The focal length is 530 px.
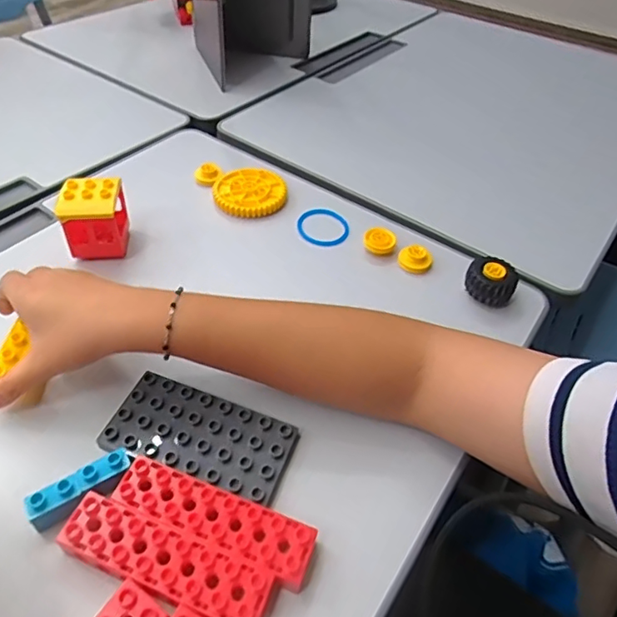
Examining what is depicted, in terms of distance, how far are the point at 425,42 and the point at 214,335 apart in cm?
82.4

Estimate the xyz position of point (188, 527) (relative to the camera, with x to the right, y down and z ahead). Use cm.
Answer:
(-7.3, 13.1, 33.6)

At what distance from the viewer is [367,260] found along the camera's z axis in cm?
52.5

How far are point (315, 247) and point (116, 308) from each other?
0.766 ft

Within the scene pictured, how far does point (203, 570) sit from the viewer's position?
32.1 cm

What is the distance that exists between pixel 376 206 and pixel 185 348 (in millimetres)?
300

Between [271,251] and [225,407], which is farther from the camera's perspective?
[271,251]

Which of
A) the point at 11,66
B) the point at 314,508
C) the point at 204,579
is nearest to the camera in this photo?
the point at 204,579

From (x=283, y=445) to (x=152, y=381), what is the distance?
112 millimetres

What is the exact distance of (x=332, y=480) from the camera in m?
0.38

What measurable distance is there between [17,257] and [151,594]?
1.146ft

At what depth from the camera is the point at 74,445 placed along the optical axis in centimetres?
39.1

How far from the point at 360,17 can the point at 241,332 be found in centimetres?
90.8

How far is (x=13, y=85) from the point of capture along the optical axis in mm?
790

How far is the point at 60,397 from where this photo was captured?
16.08 inches

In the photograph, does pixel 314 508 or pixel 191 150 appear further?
pixel 191 150

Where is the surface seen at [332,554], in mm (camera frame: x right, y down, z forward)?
(15, 150, 347)

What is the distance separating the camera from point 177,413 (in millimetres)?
393

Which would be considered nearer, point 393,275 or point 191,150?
point 393,275

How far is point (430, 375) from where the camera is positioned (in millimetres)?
360

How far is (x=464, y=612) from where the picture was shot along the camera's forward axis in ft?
1.50

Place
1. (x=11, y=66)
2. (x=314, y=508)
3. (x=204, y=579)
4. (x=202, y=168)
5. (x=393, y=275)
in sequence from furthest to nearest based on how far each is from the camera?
1. (x=11, y=66)
2. (x=202, y=168)
3. (x=393, y=275)
4. (x=314, y=508)
5. (x=204, y=579)

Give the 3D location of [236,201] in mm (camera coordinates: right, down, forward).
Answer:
(-79, -117, 563)
